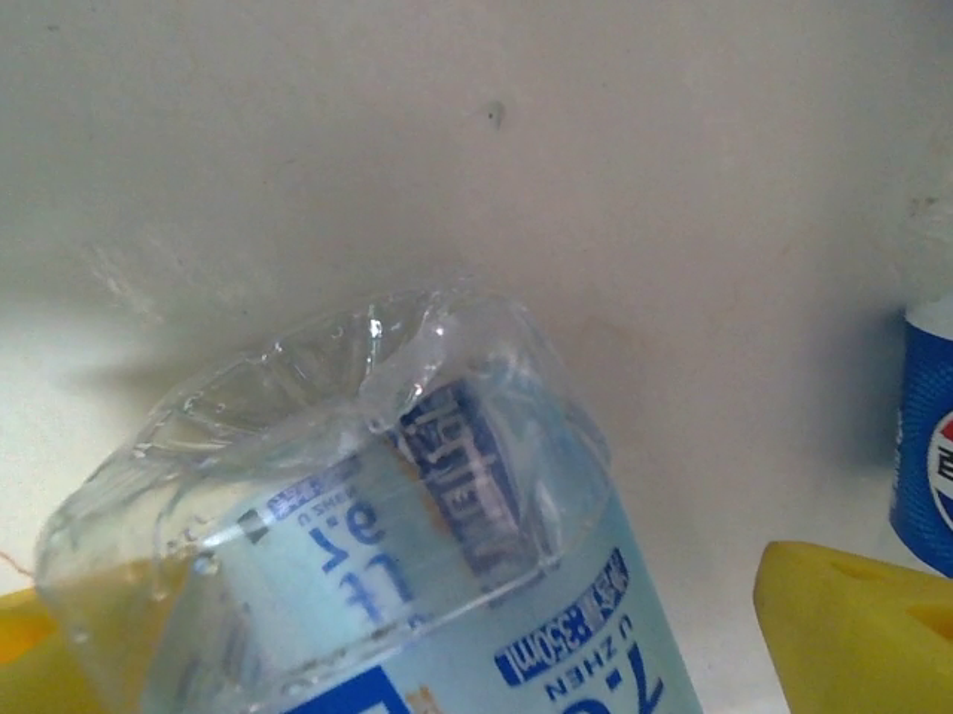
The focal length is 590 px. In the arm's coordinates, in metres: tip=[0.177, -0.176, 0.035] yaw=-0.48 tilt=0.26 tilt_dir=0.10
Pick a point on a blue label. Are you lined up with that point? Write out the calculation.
Blue label: at (920, 513)
Where the gripper would land: (464, 508)
Error right in the image ≈ 0.079 m
Error up in the image ≈ 0.003 m
Image right, in the arm's axes = (cos(yaw), sin(yaw)) = (cos(-0.48), sin(-0.48)) = (0.887, -0.462)
Image up, in the arm's axes = (-sin(yaw), cos(yaw)) = (0.462, 0.887)
Move = error right × image right + error up × image up = 0.079 × (0.887, -0.462) + 0.003 × (0.462, 0.887) = (0.071, -0.034) m
Target = tip + move = (0.177, -0.176) + (0.071, -0.034) = (0.248, -0.210) m
Length of the move = √(0.071² + (-0.034)²) = 0.079 m
Lined up (within 0.02 m)? 0.079 ≥ 0.02, so no
